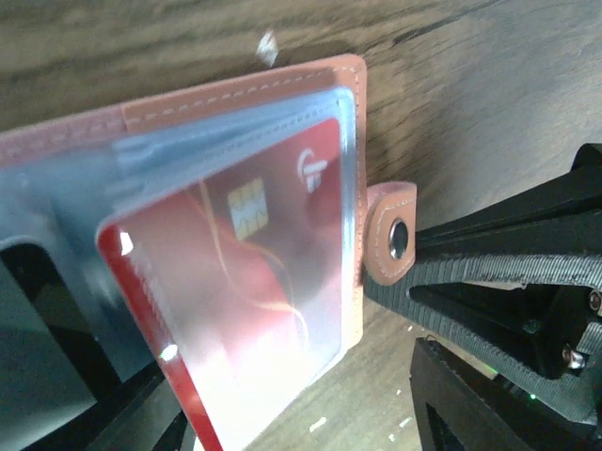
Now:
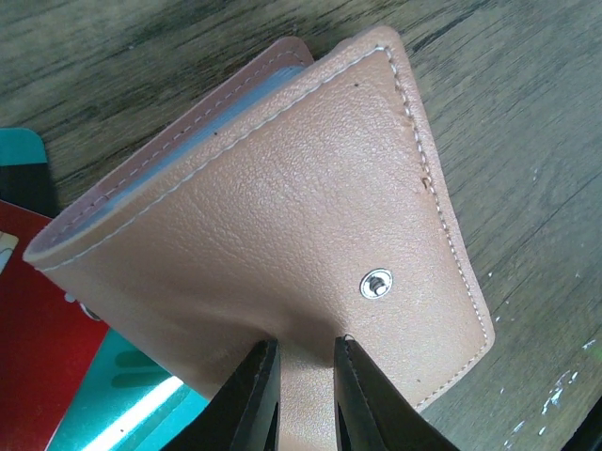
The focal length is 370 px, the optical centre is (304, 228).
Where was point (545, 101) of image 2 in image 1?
[500, 127]
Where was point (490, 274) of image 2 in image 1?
hidden
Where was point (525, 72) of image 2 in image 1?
[490, 94]
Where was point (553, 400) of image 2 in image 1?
hidden
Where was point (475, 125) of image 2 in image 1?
[434, 138]
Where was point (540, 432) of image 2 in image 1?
hidden
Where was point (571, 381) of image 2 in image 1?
hidden
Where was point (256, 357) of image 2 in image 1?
on the gripper
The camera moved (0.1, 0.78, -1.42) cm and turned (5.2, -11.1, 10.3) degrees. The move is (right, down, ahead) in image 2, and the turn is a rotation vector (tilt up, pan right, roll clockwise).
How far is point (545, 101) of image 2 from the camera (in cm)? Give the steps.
Match in image 1: (500, 127)
Lens distortion: small
Without the rotation = (500, 127) rotated by (-5.2, 11.1, -10.3) degrees = (574, 108)
Disparity in x = 574 - 545 = 29 px
Pixels from centre = 574 - 304 = 270 px
Depth = (focal length * move right - pixels from centre * move ahead) / disparity = (370 * 0.1 - 270 * (-1.42)) / 29 = (37 - (-383.4)) / 29 = 420.4 / 29 = 14.5 cm
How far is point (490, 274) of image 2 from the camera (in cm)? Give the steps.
Match in image 1: hidden, so can't triangulate
Depth ≈ 16.1 cm
